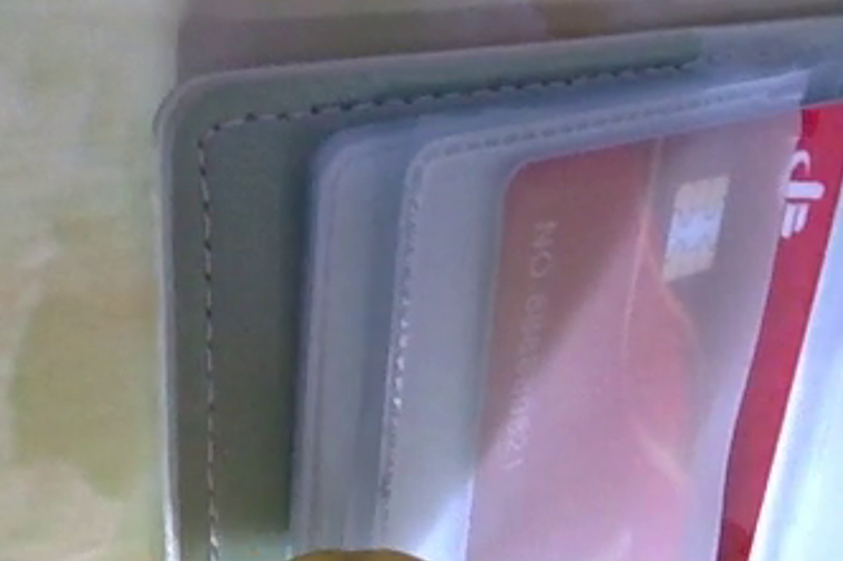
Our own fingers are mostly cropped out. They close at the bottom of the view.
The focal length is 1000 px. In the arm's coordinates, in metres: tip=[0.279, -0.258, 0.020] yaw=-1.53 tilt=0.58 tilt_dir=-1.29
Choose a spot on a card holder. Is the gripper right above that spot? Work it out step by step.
Card holder: at (194, 333)
Where the gripper would land: (351, 542)
Offset right in the picture ≈ -0.012 m
Offset up in the picture ≈ 0.024 m
Picture right, in the arm's axes = (cos(yaw), sin(yaw)) = (cos(-1.53), sin(-1.53)) = (0.041, -0.999)
Picture up, in the arm's axes = (-sin(yaw), cos(yaw)) = (0.999, 0.041)
Move = offset right · picture right + offset up · picture up = -0.012 · (0.041, -0.999) + 0.024 · (0.999, 0.041) = (0.023, 0.013) m
Goal = tip + move = (0.279, -0.258) + (0.023, 0.013) = (0.302, -0.245) m
Length of the move = √(0.023² + 0.013²) = 0.026 m
Lined up (within 0.02 m)? 0.026 ≥ 0.02, so no
